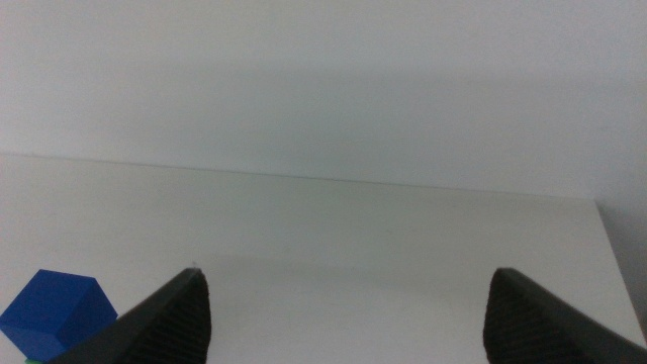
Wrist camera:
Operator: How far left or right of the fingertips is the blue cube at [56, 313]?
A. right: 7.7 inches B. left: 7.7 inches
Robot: B. left: 7.7 inches
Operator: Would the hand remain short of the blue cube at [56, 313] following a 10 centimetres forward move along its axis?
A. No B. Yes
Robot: B. Yes
